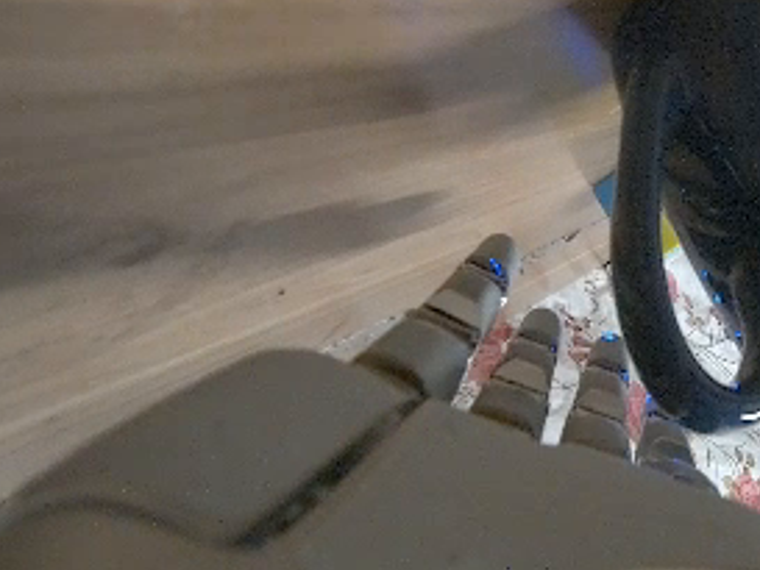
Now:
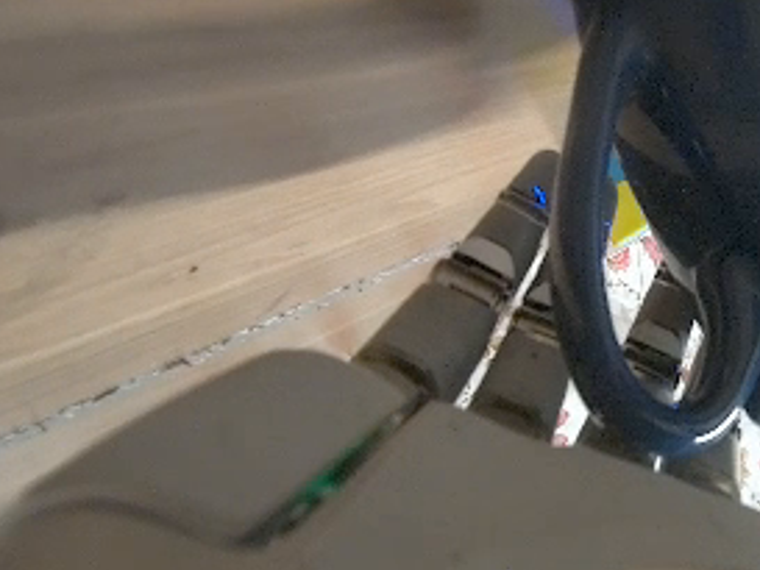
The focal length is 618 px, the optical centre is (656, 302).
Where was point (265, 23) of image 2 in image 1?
[384, 70]
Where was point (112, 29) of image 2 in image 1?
[281, 77]
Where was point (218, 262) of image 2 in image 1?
[302, 286]
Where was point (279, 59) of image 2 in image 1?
[387, 100]
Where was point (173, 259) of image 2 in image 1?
[270, 282]
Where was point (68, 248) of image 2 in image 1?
[199, 267]
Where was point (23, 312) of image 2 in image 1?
[152, 327]
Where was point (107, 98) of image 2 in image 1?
[262, 134]
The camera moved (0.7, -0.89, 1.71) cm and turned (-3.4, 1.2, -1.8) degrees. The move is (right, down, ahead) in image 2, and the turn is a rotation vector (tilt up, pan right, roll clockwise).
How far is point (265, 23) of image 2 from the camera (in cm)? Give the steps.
Same point in image 1: (384, 70)
Lens distortion: small, but non-square pixels can throw off triangulation
Depth by eye ≈ 8.9 cm
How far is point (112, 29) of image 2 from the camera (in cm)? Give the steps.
Same point in image 1: (281, 77)
Lens distortion: small, but non-square pixels can throw off triangulation
Depth by eye ≈ 7.4 cm
